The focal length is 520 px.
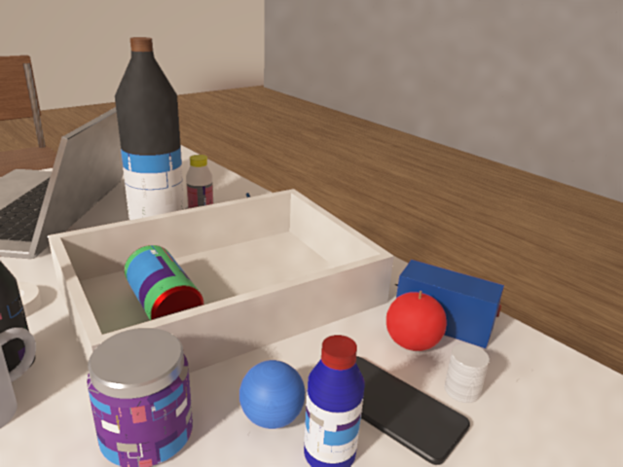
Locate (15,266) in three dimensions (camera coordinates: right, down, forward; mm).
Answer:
(-434, 48, 758)

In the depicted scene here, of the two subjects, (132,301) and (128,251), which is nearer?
(132,301)

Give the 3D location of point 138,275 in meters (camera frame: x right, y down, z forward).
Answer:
(-0.216, 0.053, 0.647)

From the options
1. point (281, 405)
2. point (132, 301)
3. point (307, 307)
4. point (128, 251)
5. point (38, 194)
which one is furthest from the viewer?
point (38, 194)

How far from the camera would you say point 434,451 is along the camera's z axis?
487 millimetres

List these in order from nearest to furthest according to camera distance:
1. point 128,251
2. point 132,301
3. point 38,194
point 132,301 < point 128,251 < point 38,194

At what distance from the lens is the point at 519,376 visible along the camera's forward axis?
59.9 cm

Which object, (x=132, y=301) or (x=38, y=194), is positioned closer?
(x=132, y=301)

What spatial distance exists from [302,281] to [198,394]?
0.564ft

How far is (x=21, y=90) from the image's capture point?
217.9 cm

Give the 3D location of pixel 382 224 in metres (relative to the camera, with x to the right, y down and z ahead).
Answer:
(0.387, -0.051, 2.840)

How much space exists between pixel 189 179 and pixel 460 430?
59.9 centimetres

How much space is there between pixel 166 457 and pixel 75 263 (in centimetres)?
35.2

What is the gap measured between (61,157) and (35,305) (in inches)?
7.80

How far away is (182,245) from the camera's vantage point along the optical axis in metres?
0.792

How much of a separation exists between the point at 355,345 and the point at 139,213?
48.7cm

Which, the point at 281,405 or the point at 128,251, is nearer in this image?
the point at 281,405

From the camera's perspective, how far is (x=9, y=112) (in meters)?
2.179

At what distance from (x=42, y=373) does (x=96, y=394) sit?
175mm

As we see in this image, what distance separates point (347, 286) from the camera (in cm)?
66.0

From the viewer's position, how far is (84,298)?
566 millimetres

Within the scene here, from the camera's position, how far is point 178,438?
470 mm

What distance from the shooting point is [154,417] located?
0.439 meters
